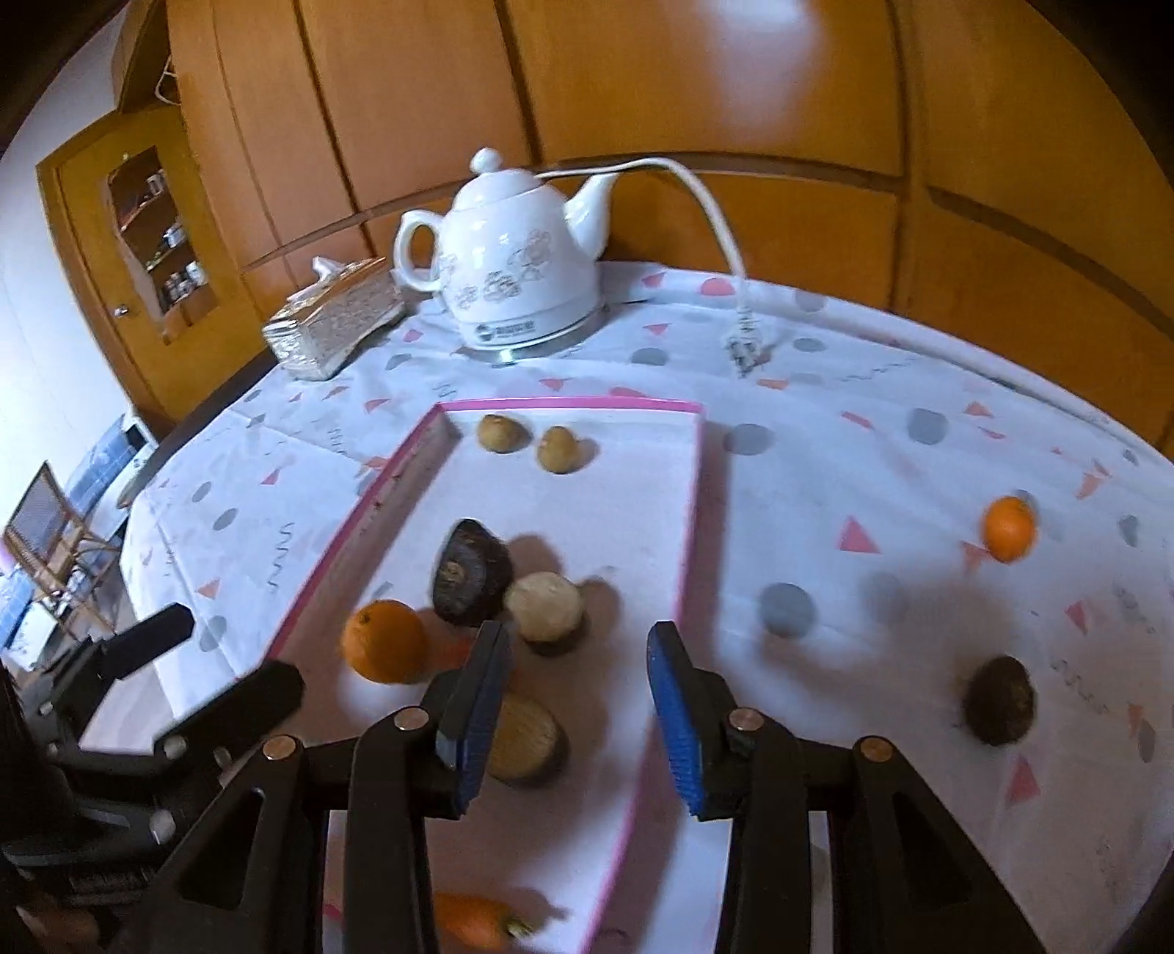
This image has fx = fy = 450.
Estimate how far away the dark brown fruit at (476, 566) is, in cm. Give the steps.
Physical size: about 4.6 cm
Endpoints: (455, 624), (489, 533)
Size in the image = sqrt((489 - 455)^2 + (624 - 533)^2) = 97 px
Distance = focal length * physical size / size in the image = 450 * 4.6 / 97 = 21.3 cm
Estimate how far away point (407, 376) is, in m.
0.42
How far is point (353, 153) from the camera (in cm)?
47.4
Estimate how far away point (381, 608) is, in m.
0.19
